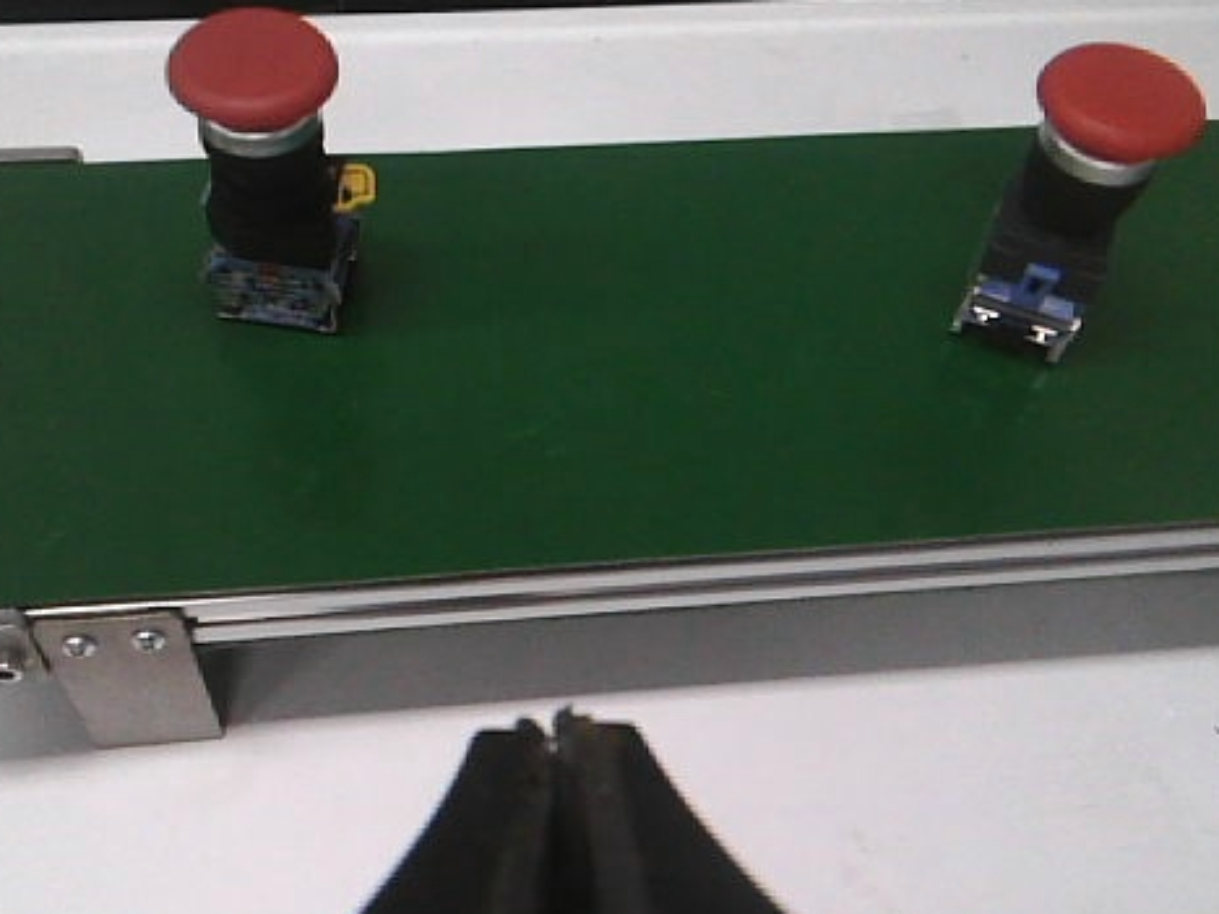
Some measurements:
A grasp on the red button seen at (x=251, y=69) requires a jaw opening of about 3.7 cm.
